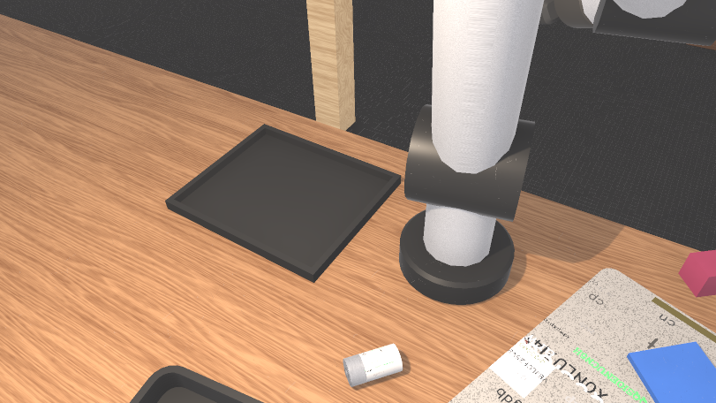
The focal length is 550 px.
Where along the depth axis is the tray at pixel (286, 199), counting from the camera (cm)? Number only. 69
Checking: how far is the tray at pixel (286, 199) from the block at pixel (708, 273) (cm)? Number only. 47
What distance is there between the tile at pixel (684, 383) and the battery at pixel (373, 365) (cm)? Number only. 28
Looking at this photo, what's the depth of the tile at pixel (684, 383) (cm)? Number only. 50
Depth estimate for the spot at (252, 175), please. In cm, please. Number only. 73
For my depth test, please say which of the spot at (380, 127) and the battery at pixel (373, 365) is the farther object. spot at (380, 127)
